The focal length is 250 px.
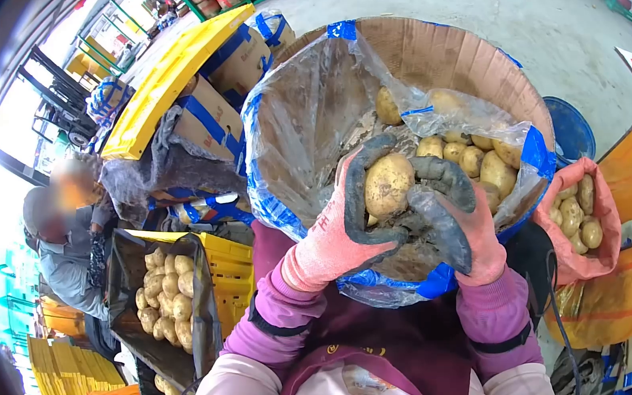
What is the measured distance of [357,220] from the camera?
0.750 feet

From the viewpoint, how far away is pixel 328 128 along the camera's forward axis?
512mm

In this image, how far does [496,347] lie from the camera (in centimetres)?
20.2

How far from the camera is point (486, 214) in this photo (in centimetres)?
19.6

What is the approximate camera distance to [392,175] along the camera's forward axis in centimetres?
22.1

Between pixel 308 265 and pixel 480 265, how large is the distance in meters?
0.171

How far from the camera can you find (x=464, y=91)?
409 millimetres

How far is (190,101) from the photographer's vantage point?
543mm

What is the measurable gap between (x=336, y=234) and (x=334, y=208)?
0.025 meters

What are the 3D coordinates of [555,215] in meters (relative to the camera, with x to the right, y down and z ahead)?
(0.543, 0.030, 0.358)

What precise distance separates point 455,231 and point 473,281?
0.226ft

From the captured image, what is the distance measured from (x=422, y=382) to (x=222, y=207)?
741 mm

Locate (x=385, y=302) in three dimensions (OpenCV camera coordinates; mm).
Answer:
(79, 122, 259)

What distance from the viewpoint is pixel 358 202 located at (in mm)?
227

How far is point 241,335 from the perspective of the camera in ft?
0.930

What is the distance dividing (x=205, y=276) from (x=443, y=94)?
0.606 m

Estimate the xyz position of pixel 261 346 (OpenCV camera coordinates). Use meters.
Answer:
(-0.077, 0.190, 0.272)

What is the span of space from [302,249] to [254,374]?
0.596 ft
